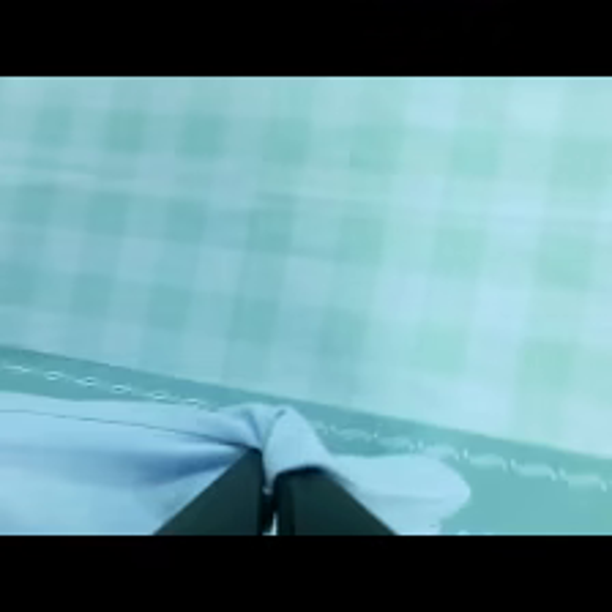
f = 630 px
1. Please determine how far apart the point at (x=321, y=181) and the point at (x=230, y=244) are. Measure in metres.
Approximately 0.098 metres.
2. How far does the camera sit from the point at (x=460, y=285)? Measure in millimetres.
About 520 millimetres.
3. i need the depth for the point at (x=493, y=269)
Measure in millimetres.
It's about 516 millimetres away.
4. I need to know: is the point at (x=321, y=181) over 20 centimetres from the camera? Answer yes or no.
yes
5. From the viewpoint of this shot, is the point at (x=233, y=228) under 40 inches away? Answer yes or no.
yes
